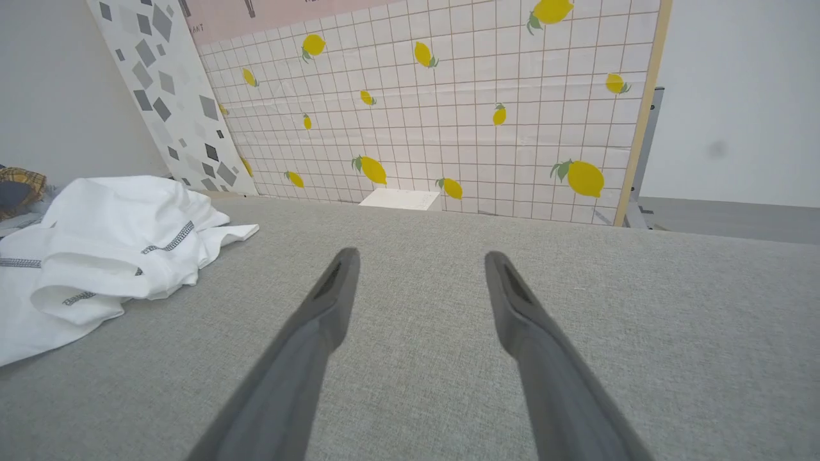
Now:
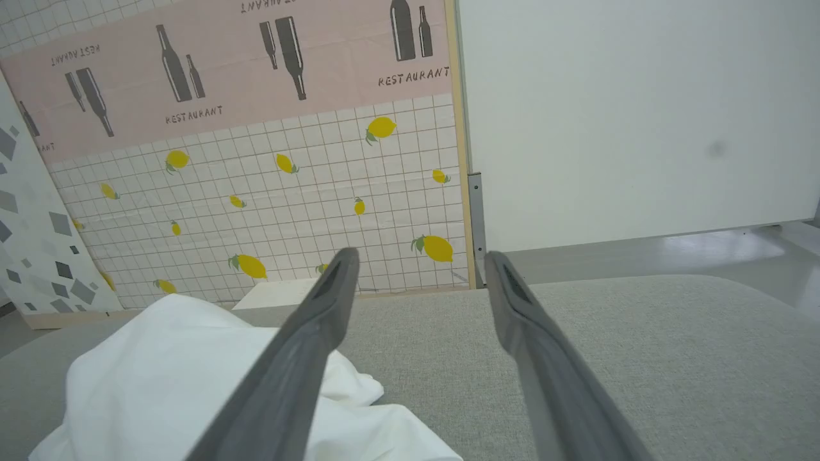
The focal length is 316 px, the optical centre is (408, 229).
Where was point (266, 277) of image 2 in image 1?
[385, 183]
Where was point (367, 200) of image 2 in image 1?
[510, 108]
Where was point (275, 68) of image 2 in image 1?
out of view
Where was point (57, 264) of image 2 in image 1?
[207, 146]
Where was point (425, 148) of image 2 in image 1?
[606, 42]
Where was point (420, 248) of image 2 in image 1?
[562, 176]
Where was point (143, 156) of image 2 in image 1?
[281, 41]
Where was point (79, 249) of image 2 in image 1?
[224, 134]
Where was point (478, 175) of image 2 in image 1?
[660, 91]
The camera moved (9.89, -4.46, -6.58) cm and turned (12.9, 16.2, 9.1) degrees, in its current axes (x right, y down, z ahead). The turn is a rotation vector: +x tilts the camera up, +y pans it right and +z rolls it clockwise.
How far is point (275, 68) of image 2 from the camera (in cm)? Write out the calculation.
In image 1: out of view, so can't triangulate
Depth ≈ 76.5 cm
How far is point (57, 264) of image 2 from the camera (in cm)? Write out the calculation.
In image 1: (207, 146)
Lens distortion: too large to triangulate
Depth ≈ 106.0 cm
